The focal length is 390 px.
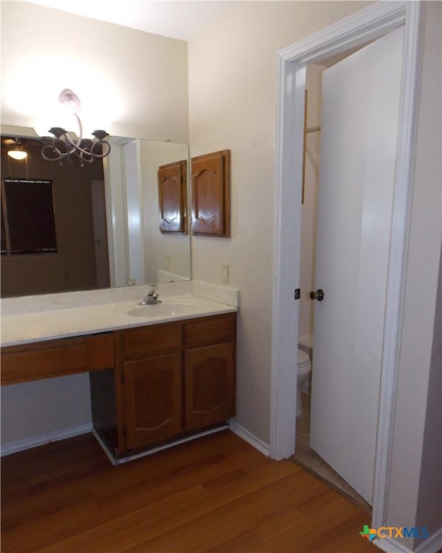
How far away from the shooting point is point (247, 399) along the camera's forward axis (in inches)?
95.3

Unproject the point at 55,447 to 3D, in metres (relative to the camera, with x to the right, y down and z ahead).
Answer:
(-1.00, 1.04, 2.35)

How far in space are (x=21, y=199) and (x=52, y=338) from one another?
0.85m

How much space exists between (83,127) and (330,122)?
1414mm

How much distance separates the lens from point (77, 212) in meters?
2.35

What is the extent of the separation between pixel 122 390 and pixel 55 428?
677mm

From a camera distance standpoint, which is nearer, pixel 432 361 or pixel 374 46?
pixel 432 361

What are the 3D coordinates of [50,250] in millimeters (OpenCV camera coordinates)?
(-1003, -151, 2285)

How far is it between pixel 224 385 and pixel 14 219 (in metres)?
1.58

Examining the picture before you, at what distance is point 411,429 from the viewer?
1521 mm

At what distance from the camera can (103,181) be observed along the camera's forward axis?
2.41 meters

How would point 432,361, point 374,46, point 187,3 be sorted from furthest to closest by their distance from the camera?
point 187,3 → point 374,46 → point 432,361

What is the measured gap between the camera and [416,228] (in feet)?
4.71

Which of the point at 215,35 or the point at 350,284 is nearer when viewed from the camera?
the point at 350,284

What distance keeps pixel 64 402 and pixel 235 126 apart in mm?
1981

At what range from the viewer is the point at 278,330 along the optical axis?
6.97 feet

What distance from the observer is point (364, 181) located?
1.80 metres

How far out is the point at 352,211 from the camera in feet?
6.17

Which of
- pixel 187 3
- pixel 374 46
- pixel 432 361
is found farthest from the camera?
pixel 187 3

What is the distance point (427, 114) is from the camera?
1.38m

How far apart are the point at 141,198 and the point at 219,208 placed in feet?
1.84

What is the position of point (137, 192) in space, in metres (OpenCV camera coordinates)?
(-0.55, -0.56, 2.58)

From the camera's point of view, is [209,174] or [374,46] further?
[209,174]
